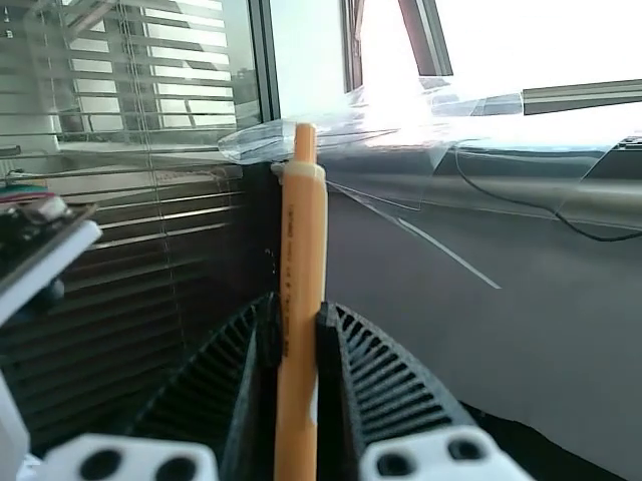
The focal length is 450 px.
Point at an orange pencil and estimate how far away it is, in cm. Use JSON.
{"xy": [304, 229], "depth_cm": 13.0}
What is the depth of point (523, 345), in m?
0.449
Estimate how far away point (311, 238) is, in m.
0.131
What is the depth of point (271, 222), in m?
0.713
